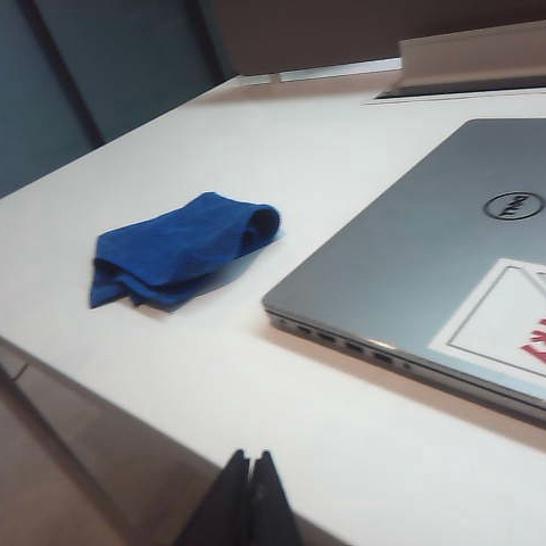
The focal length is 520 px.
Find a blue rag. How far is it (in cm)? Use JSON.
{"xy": [155, 261], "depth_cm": 47.6}
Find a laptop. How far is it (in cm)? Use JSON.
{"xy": [496, 279], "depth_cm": 31.0}
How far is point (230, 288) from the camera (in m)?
0.423
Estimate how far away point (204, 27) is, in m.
3.116
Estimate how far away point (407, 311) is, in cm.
30.9
